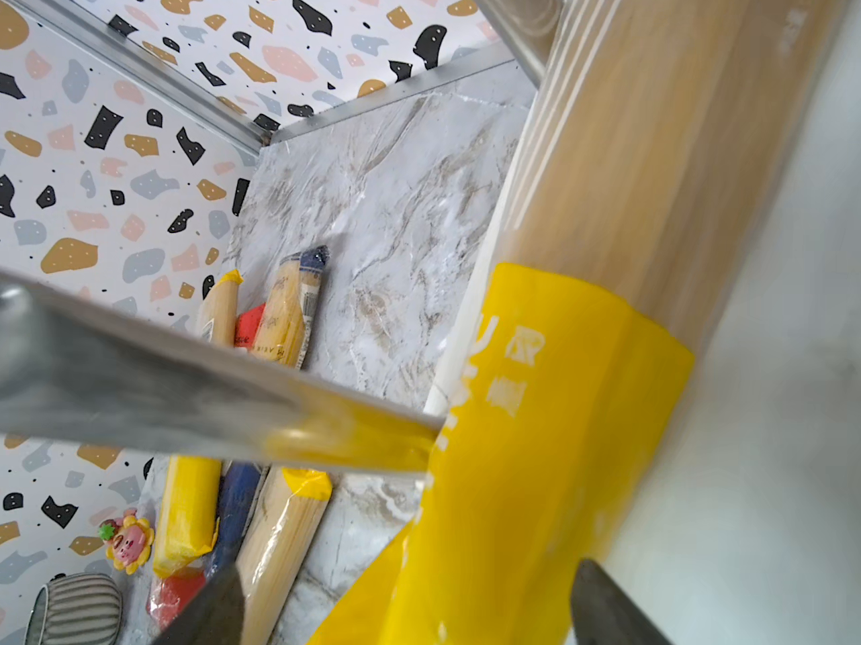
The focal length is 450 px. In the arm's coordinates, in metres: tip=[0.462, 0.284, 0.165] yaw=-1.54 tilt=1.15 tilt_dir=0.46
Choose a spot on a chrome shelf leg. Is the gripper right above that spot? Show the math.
Chrome shelf leg: pixel (86, 376)
Going straight down, the gripper lands at: (483, 586)
Gap right in the picture ≈ -0.040 m
Gap up in the picture ≈ 0.038 m
Picture right, in the arm's axes = (cos(yaw), sin(yaw)) = (cos(-1.54), sin(-1.54)) = (0.031, -1.000)
Picture up, in the arm's axes = (-sin(yaw), cos(yaw)) = (1.000, 0.031)
Move = gap right * picture right + gap up * picture up = -0.040 * (0.031, -1.000) + 0.038 * (1.000, 0.031) = (0.037, 0.041) m
Goal = tip + move = (0.462, 0.284) + (0.037, 0.041) = (0.499, 0.325) m
Distance to move = sqrt(0.037^2 + 0.041^2) = 0.055 m
Lined up (within 0.02 m)? 0.055 >= 0.02, so no
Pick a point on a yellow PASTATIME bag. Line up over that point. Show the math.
Yellow PASTATIME bag: pixel (526, 486)
Going straight down, the gripper lands at: (483, 586)
Gap right in the picture ≈ 0.014 m
Gap up in the picture ≈ 0.021 m
Picture right, in the arm's axes = (cos(yaw), sin(yaw)) = (cos(-1.54), sin(-1.54)) = (0.031, -1.000)
Picture up, in the arm's axes = (-sin(yaw), cos(yaw)) = (1.000, 0.031)
Move = gap right * picture right + gap up * picture up = 0.014 * (0.031, -1.000) + 0.021 * (1.000, 0.031) = (0.021, -0.013) m
Goal = tip + move = (0.462, 0.284) + (0.021, -0.013) = (0.483, 0.271) m
Distance to move = sqrt(0.021^2 + (-0.013)^2) = 0.025 m
Lined up before moving (within 0.02 m)? 0.025 >= 0.02, so no
